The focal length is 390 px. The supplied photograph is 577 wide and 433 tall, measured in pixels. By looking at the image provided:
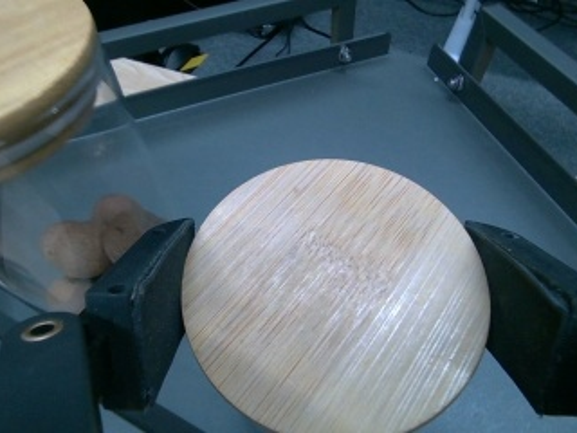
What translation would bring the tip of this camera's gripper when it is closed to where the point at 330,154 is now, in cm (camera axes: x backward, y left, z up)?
(-12.1, -1.6, 4.6)

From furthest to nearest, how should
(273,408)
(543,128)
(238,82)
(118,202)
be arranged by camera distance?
1. (543,128)
2. (238,82)
3. (118,202)
4. (273,408)

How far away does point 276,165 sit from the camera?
0.231m

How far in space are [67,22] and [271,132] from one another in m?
0.162

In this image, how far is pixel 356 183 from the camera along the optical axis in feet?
0.315

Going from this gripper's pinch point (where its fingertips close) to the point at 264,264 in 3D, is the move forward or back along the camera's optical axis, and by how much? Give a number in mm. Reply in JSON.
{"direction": "back", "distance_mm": 24}

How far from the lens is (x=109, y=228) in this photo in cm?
11.0

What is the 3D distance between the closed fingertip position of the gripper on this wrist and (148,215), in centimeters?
5.6

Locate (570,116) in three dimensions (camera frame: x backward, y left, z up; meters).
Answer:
(-1.268, -0.925, 0.328)

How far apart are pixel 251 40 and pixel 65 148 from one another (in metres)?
1.628

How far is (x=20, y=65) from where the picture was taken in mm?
81

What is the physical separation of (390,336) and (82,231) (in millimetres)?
82

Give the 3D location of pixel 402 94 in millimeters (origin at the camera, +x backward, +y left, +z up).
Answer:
(-261, -77, 81)

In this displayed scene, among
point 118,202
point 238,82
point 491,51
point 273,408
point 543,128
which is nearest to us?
point 273,408

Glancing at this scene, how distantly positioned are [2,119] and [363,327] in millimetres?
81

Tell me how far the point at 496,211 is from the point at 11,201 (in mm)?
208

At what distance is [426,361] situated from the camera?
0.254 ft

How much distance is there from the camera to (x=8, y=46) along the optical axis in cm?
8.5

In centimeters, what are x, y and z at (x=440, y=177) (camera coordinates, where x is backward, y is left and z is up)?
(-22.0, -8.6, 2.2)

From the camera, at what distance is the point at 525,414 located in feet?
0.495

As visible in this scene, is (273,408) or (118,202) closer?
(273,408)

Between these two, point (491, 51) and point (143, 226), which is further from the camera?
point (491, 51)

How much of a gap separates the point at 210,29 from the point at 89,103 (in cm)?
16.3

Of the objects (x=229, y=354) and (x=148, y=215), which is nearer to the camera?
(x=229, y=354)

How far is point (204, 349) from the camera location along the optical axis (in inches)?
3.15

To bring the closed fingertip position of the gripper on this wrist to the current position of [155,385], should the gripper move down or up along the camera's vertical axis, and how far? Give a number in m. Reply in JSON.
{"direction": "down", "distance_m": 0.023}

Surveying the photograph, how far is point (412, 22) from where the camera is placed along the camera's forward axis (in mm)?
1583
